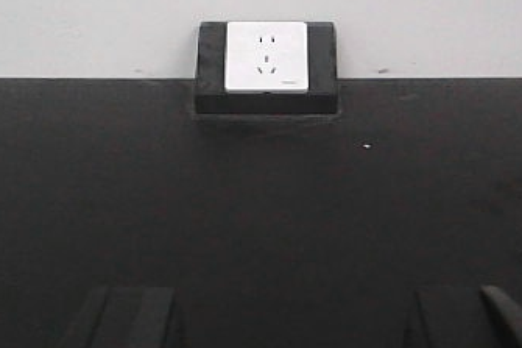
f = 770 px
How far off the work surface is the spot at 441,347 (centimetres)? about 30 cm
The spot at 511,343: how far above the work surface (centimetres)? about 30 cm
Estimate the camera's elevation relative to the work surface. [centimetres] about 37 cm
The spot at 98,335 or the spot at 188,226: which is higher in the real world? the spot at 98,335
